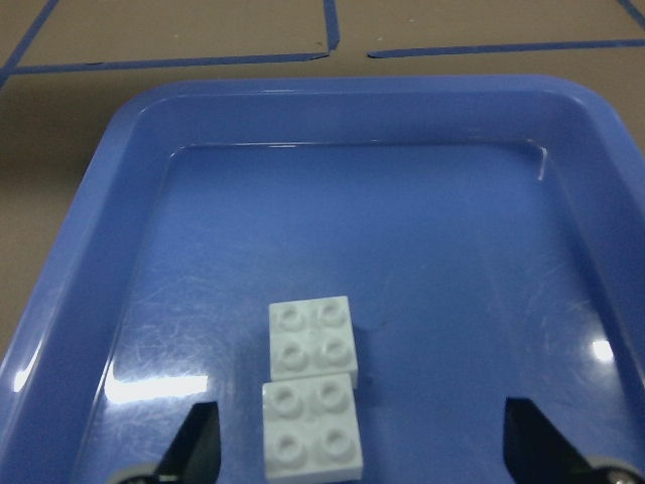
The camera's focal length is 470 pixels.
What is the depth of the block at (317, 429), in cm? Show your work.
Real size ≈ 3.2 cm
Edge pixels: (264, 436), (357, 425)
Size in pixels = √((357 − 264)² + (436 − 425)²) = 94 px
Distance = focal length × real size ÷ size in pixels = 470 × 3.2 ÷ 94 = 16.0 cm
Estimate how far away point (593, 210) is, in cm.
22.6
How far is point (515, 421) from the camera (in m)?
0.137
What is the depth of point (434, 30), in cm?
36.0
